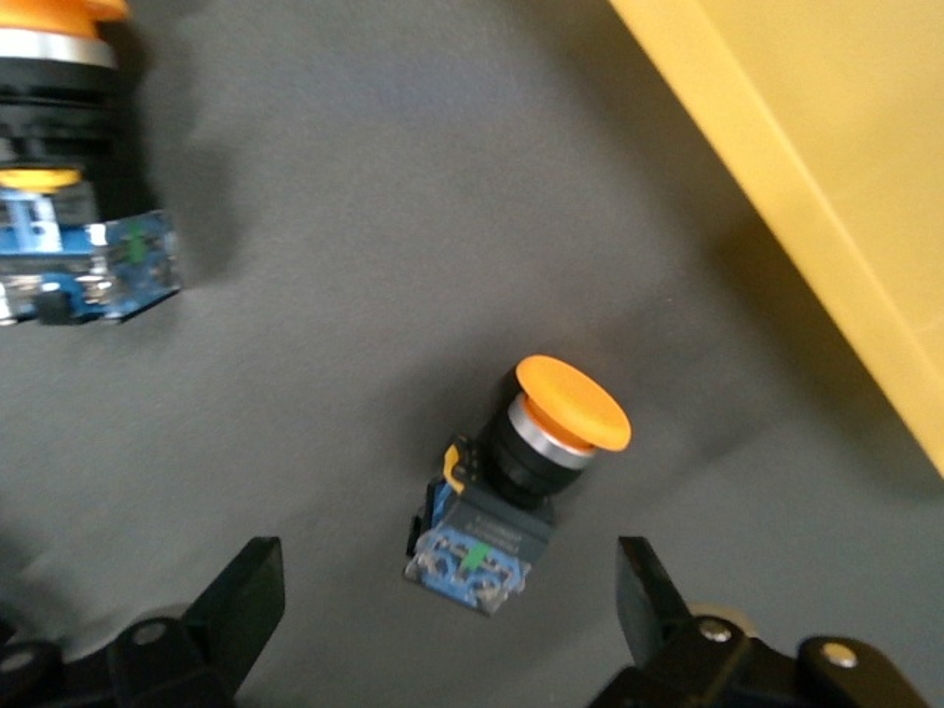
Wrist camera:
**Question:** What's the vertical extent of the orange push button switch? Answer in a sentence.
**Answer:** Its top is 27 millimetres up.

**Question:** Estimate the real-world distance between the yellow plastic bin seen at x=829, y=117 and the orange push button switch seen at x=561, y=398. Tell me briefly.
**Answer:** Around 111 millimetres, point to point.

